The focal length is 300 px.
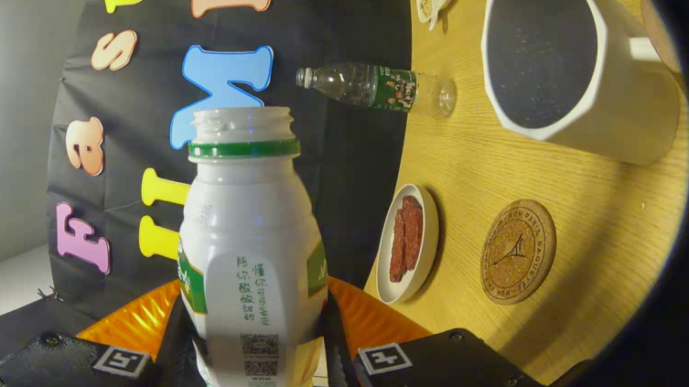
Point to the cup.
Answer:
[565,57]

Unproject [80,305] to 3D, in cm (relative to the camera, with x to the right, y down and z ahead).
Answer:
(-97.4, 57.4, 77.2)

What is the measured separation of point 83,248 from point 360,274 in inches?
36.96

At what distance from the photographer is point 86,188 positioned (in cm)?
72.6

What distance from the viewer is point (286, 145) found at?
9.2cm

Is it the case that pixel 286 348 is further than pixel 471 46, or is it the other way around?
pixel 471 46

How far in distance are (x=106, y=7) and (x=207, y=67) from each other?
567 mm

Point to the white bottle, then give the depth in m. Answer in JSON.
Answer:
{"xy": [251, 258], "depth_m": 0.085}

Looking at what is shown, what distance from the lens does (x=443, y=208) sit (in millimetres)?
362

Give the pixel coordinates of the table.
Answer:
(580, 203)

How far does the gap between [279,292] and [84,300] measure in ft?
4.11

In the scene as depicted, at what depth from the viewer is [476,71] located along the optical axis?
0.30 metres

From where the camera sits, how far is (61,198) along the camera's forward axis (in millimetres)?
731

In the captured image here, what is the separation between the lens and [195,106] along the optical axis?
68.6 cm

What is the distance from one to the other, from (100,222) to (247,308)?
999 millimetres

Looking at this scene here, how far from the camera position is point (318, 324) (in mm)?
113

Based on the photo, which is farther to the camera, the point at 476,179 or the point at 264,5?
the point at 264,5

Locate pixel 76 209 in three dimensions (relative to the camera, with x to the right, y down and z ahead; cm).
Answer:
(-90.8, 10.2, 73.7)

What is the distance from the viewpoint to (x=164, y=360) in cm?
6.5

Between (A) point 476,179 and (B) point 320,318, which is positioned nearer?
(B) point 320,318
